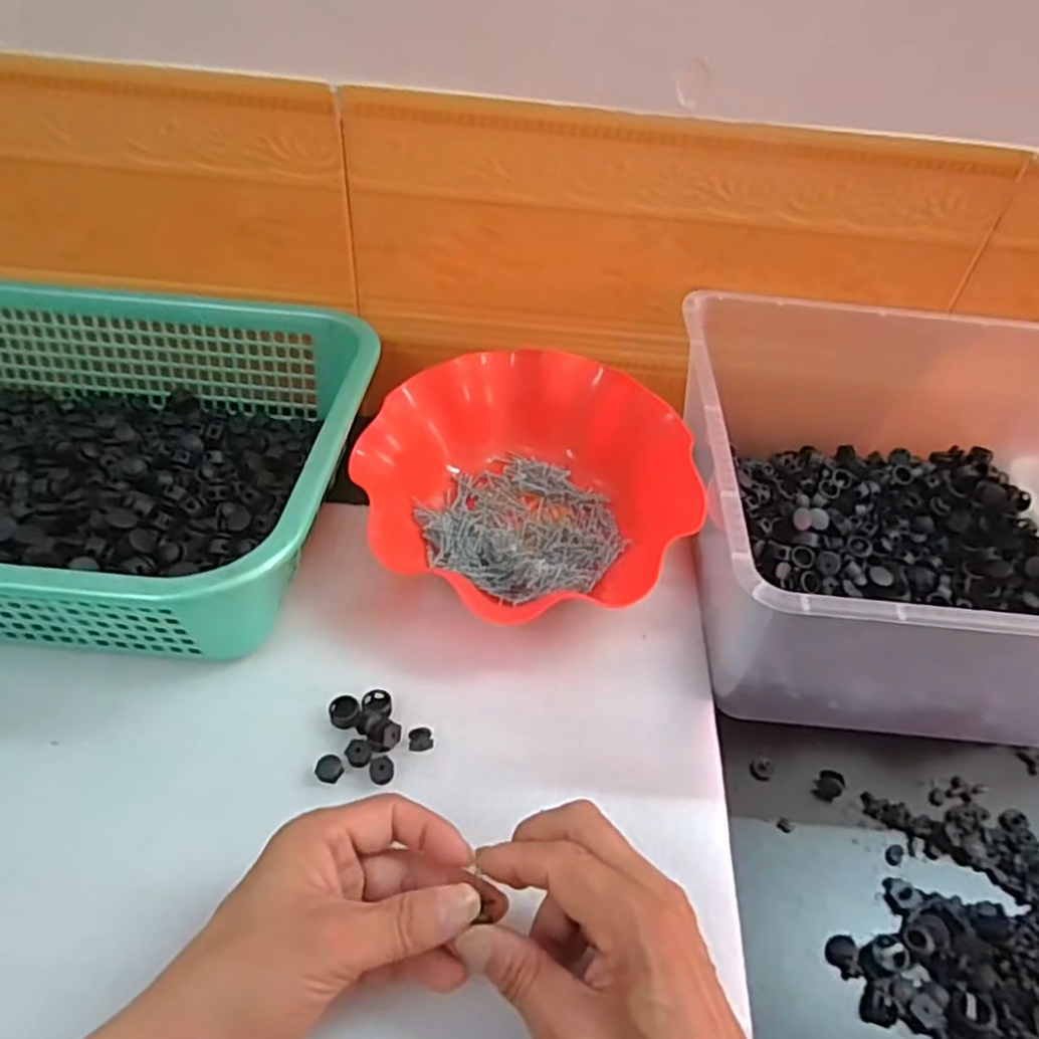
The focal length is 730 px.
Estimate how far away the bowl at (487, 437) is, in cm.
50.8
